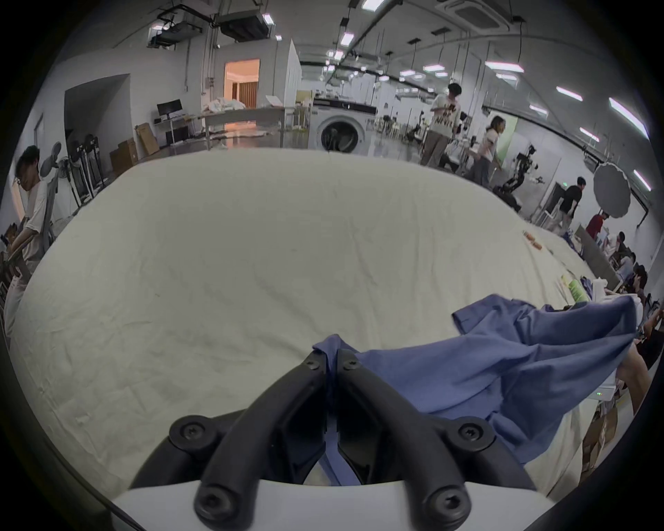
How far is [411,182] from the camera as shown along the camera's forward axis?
1.928 feet

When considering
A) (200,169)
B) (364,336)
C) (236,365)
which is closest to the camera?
(236,365)

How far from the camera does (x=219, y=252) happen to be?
0.827 feet

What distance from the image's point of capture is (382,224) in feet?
1.17

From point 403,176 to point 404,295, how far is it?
0.54m

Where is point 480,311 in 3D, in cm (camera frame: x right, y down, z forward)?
(21.5, 6.7, 22.9)

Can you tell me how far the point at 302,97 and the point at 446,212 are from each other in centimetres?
730.2

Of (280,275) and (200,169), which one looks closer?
(280,275)

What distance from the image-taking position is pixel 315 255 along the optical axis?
0.899ft

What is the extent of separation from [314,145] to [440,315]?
6.020ft

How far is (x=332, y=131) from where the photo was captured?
5.214ft

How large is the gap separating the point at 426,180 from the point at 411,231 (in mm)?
445

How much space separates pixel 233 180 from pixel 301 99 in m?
7.18

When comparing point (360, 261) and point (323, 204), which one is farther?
point (323, 204)

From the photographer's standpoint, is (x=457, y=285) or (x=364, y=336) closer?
(x=364, y=336)

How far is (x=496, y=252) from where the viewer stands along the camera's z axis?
37.0 cm

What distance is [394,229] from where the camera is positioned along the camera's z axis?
352mm

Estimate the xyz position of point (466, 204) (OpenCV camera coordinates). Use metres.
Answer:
(0.467, -0.216, 0.561)

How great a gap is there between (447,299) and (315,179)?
40.9 cm

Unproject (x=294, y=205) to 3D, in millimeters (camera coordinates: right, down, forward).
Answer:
(-73, -117, 364)

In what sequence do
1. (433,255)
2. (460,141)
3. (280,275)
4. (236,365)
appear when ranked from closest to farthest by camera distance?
(236,365) → (280,275) → (433,255) → (460,141)

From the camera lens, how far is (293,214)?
34.2cm

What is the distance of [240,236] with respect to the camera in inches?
11.05
